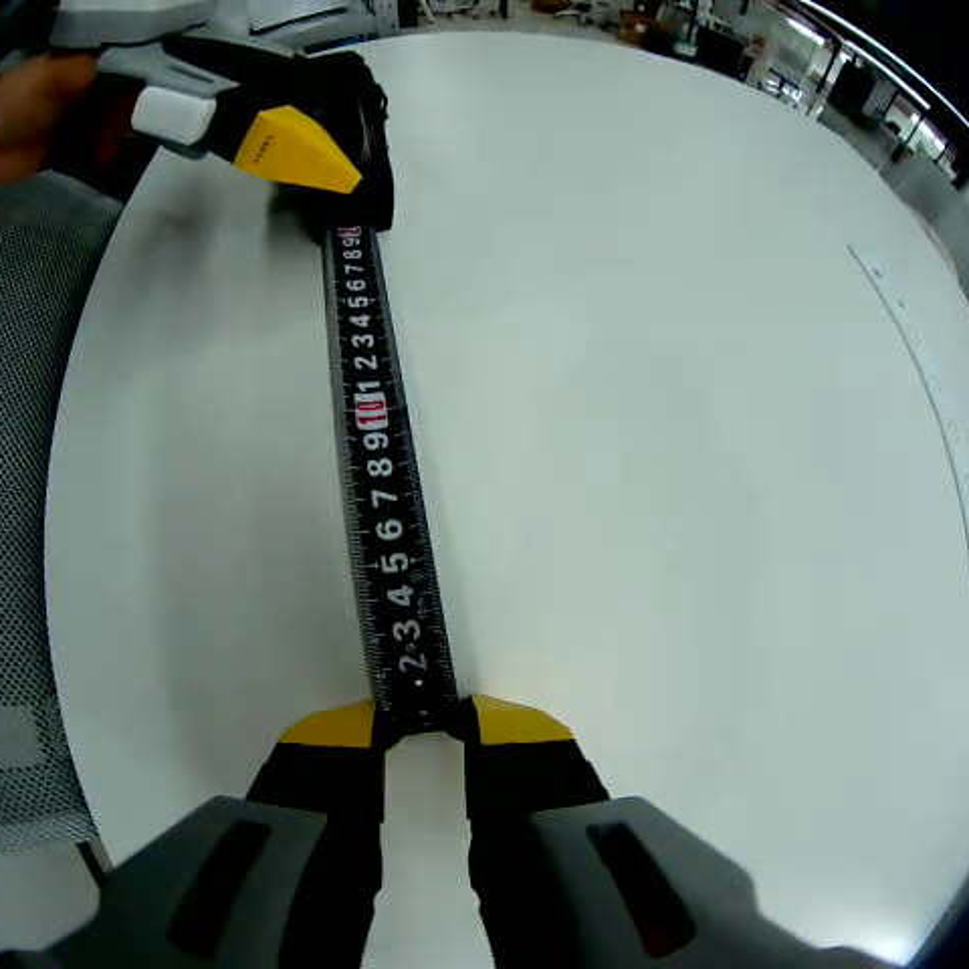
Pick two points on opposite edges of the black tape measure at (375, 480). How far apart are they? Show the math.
Real size ≈ 2.2 cm
Opposite edges: (344, 486), (417, 473)
Size in the image = √((417 − 344)² + (486 − 473)²) = 74 px
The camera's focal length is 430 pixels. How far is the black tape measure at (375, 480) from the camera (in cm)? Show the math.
Distance from the camera = focal length × real size / size in the image = 430 × 2.2 / 74 = 12.8 cm
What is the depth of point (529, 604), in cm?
13.2
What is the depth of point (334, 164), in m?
0.12
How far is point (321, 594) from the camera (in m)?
0.14
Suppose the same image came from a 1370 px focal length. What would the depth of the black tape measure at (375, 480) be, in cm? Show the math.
Distance from the camera = focal length × real size / size in the image = 1370 × 2.2 / 74 = 40.7 cm
